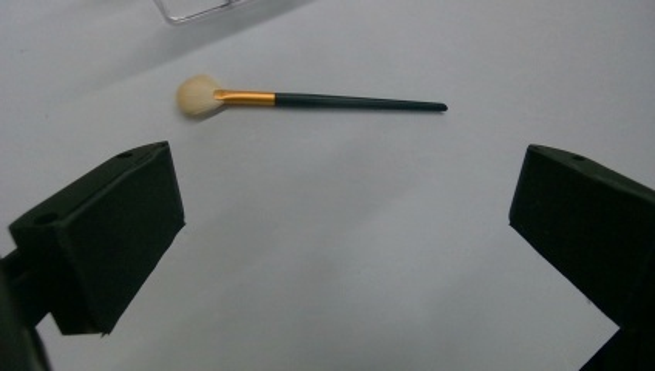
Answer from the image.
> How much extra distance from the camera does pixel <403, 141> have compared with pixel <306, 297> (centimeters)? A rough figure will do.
4 cm
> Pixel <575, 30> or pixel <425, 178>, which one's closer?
Pixel <425, 178>
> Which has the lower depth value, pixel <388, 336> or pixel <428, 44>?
Pixel <388, 336>
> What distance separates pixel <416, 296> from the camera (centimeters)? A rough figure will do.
17 cm
